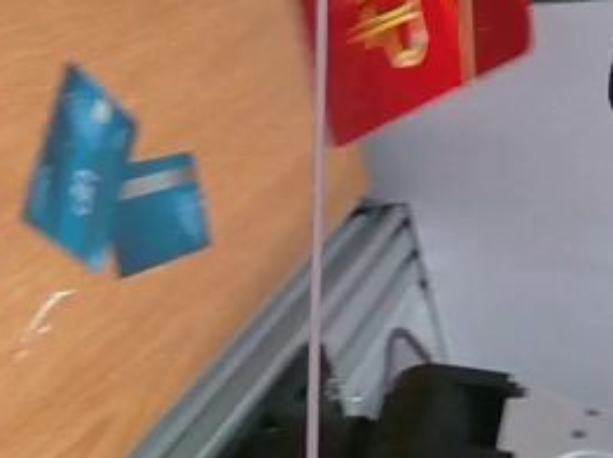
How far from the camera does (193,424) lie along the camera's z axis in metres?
0.486

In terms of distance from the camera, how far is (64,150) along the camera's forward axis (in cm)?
42.0

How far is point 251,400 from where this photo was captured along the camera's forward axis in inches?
21.17

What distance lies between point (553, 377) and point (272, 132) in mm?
367

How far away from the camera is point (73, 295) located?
0.415 meters

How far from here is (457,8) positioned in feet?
0.519

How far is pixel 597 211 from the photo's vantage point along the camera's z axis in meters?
0.718

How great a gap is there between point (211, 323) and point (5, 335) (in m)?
0.155

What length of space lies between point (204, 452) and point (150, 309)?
8.7cm

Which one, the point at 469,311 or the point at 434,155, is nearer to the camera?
the point at 434,155

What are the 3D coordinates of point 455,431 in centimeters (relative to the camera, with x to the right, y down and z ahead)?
(7.4, 10.2, 45.2)

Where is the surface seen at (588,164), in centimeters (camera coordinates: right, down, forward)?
(21.5, -4.8, 70.6)

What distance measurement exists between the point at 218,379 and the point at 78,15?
8.17 inches

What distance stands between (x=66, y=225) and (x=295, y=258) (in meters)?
0.221

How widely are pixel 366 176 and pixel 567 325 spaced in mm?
217

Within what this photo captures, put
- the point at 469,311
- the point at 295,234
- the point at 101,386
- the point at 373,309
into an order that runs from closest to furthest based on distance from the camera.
the point at 101,386, the point at 295,234, the point at 373,309, the point at 469,311

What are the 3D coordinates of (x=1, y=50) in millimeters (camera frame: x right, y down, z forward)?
(-129, -75, 393)

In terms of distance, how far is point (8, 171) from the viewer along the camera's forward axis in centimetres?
38.9

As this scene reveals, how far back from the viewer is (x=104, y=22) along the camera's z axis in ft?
1.501

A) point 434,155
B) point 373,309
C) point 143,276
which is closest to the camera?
point 143,276

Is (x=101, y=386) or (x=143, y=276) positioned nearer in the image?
(x=101, y=386)

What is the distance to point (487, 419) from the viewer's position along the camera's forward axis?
0.458 metres

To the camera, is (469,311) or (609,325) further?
(469,311)
